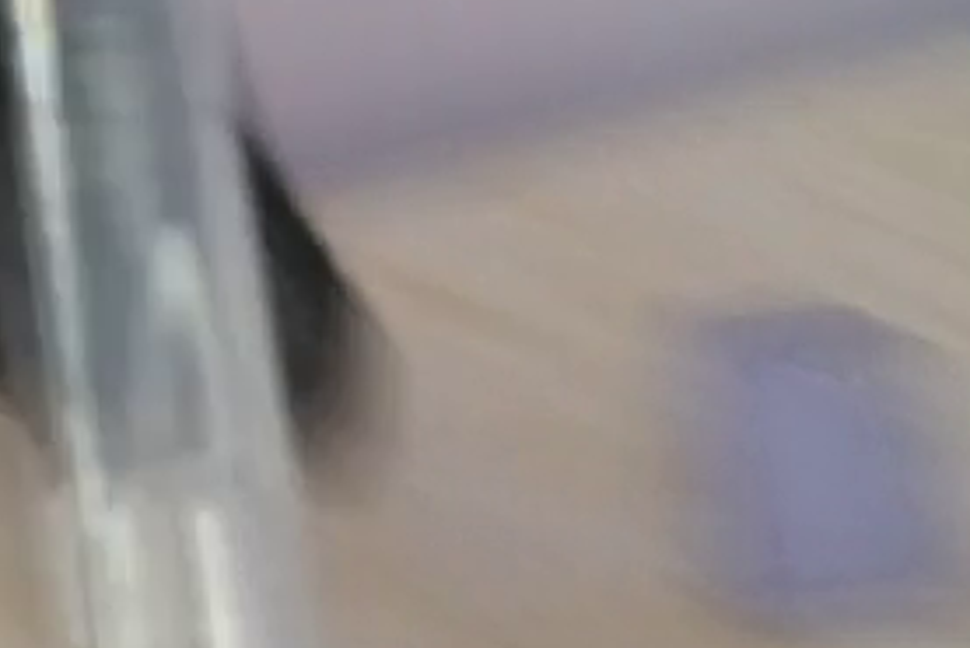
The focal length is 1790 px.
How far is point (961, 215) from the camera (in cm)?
66.9
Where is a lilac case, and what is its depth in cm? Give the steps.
Position in the image: (814, 429)
Endpoints: (694, 480), (937, 453)
Apparent span = √((937 − 694)² + (480 − 453)²) = 244 px
Actual span ≈ 8.2 cm
Depth = focal length × actual span ÷ apparent span = 1790 × 8.2 ÷ 244 = 60.2 cm
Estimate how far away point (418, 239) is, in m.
0.707
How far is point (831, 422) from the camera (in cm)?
58.9
